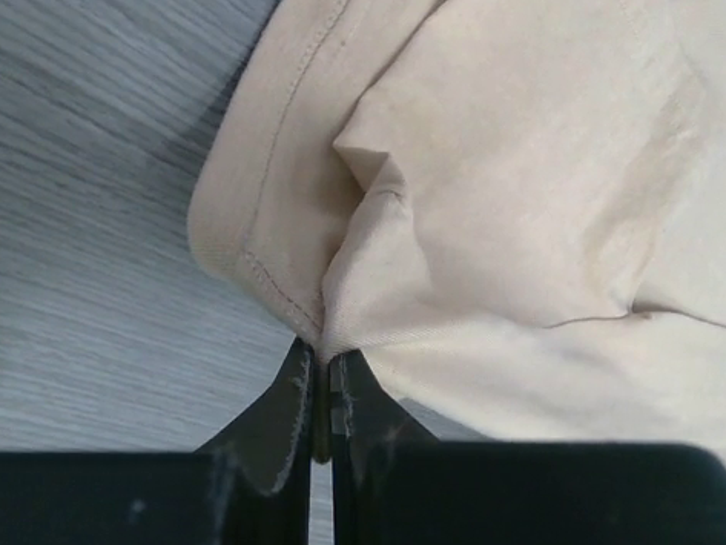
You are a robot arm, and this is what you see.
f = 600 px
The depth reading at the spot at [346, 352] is 0.136 m.
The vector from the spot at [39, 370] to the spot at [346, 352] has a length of 0.108 m.
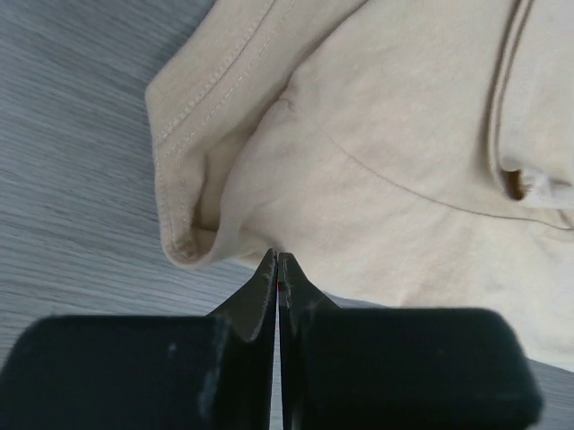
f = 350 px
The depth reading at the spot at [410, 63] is 0.162 m.
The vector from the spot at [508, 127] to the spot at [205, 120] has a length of 0.164 m.
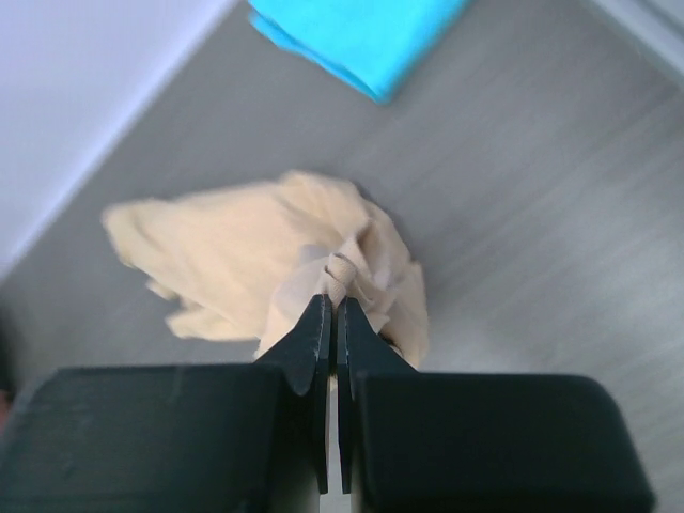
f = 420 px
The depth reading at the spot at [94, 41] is 0.470 m.
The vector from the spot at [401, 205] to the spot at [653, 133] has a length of 0.199 m.
